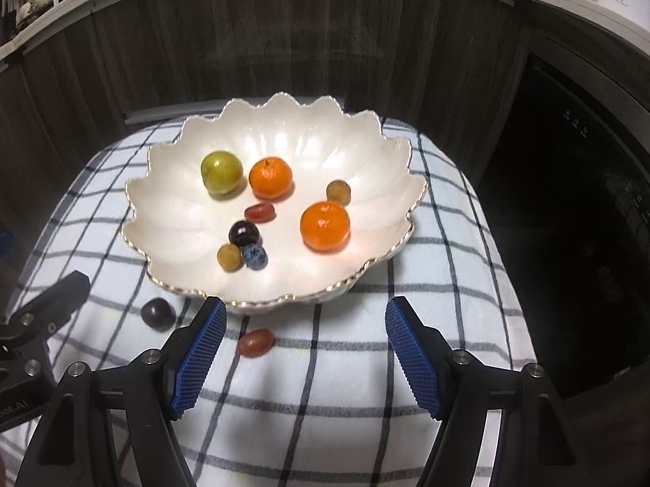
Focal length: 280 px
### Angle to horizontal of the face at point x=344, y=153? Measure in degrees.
46

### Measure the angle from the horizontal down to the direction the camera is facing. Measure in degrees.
54

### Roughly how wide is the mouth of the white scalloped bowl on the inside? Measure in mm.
273

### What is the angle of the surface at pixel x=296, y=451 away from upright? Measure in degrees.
90

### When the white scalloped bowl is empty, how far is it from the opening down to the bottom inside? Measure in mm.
61

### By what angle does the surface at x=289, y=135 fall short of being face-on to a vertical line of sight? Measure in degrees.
47

